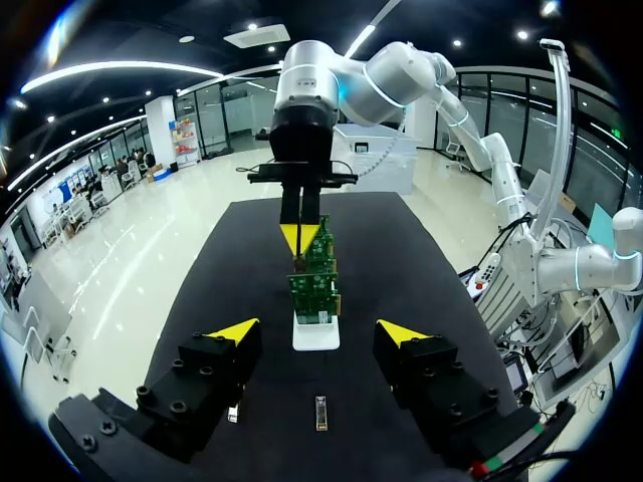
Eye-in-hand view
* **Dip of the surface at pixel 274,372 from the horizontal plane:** 0°
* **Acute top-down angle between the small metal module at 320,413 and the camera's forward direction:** 2°
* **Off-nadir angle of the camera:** 54°
